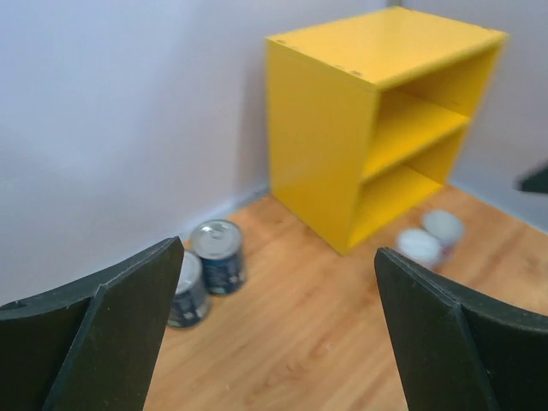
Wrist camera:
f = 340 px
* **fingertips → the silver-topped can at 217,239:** 419 millimetres
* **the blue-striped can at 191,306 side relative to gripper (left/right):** left
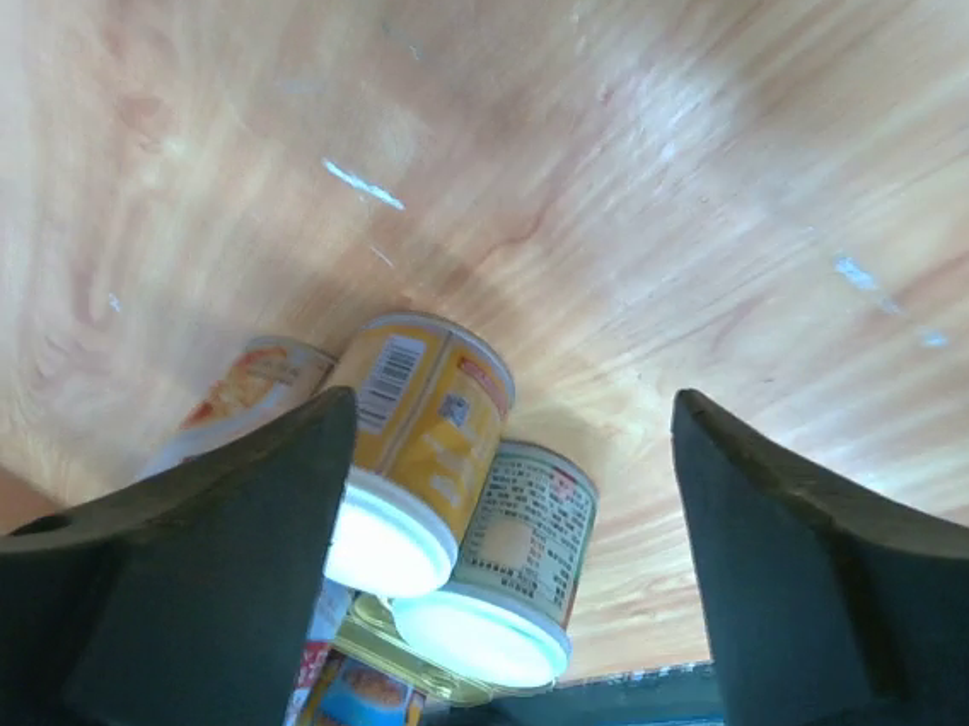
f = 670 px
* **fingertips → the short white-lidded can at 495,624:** 115 millimetres
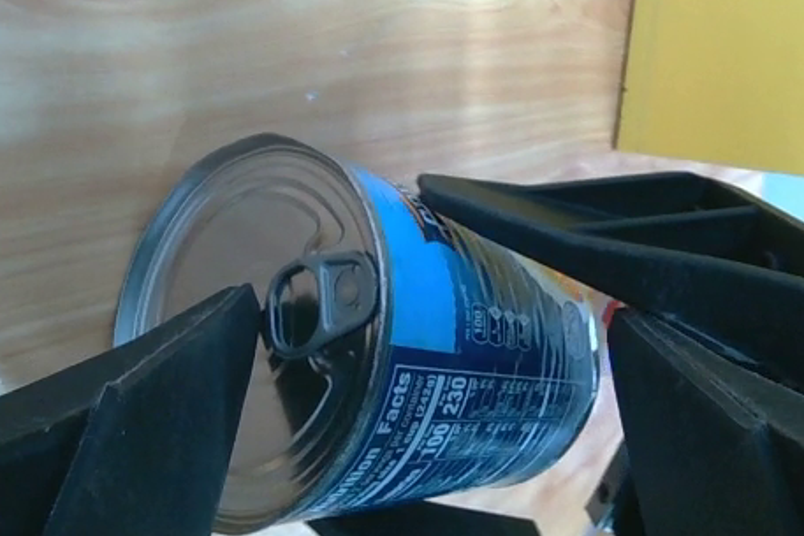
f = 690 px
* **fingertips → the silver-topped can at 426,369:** 14 millimetres
